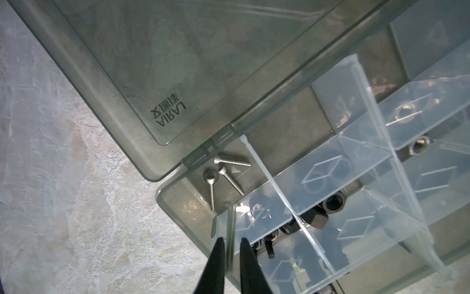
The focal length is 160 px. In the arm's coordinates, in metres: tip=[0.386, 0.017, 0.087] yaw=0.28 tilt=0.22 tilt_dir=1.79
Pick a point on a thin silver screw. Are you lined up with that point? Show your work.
Thin silver screw: pixel (212, 194)
Spot straight below the gripper: (233, 239)
Error right in the image ≈ -0.019 m
Error up in the image ≈ -0.009 m, after correcting for the viewing angle (in raw pixels, the point is above the landing spot)
Image right, in the arm's axes = (cos(yaw), sin(yaw)) = (cos(0.28), sin(0.28)) = (0.961, 0.276)
Image up, in the arm's axes = (-sin(yaw), cos(yaw)) = (-0.276, 0.961)
Move = error right · image right + error up · image up = -0.019 · (0.961, 0.276) + (-0.009) · (-0.276, 0.961) = (-0.016, -0.014) m
Target = tip + move = (0.386, 0.017) + (-0.016, -0.014) = (0.370, 0.003) m
Distance to move = √((-0.016)² + (-0.014)²) = 0.021 m
Lined up (within 0.02 m)? 0.021 ≥ 0.02, so no
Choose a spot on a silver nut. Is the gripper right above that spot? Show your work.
Silver nut: pixel (419, 148)
Spot straight below the gripper: (233, 239)
Error right in the image ≈ 0.179 m
Error up in the image ≈ 0.033 m
Image right, in the arm's axes = (cos(yaw), sin(yaw)) = (cos(0.28), sin(0.28)) = (0.961, 0.276)
Image up, in the arm's axes = (-sin(yaw), cos(yaw)) = (-0.276, 0.961)
Move = error right · image right + error up · image up = 0.179 · (0.961, 0.276) + 0.033 · (-0.276, 0.961) = (0.163, 0.081) m
Target = tip + move = (0.386, 0.017) + (0.163, 0.081) = (0.549, 0.098) m
Distance to move = √(0.163² + 0.081²) = 0.182 m
Lined up (within 0.02 m)? 0.182 ≥ 0.02, so no
